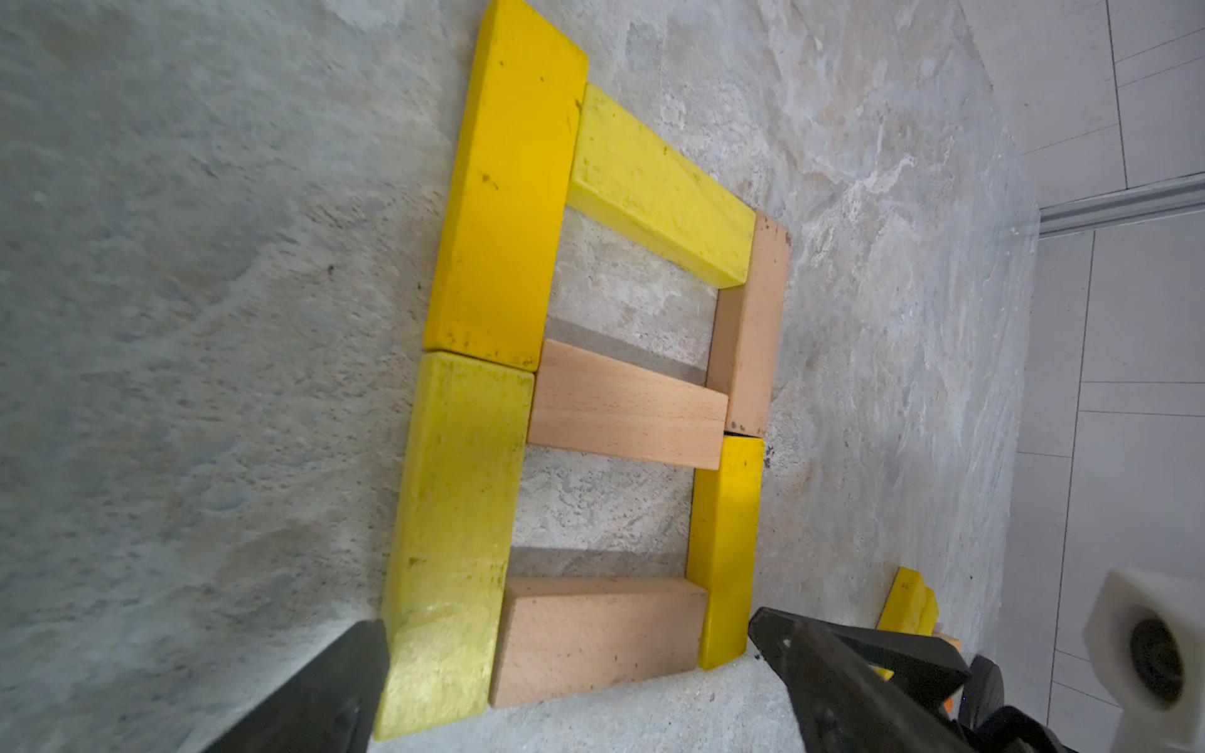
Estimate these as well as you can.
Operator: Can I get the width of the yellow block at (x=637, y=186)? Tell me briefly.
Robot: Just about 3.3 cm.
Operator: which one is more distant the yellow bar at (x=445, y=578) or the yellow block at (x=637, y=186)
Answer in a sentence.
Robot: The yellow block lies farther out.
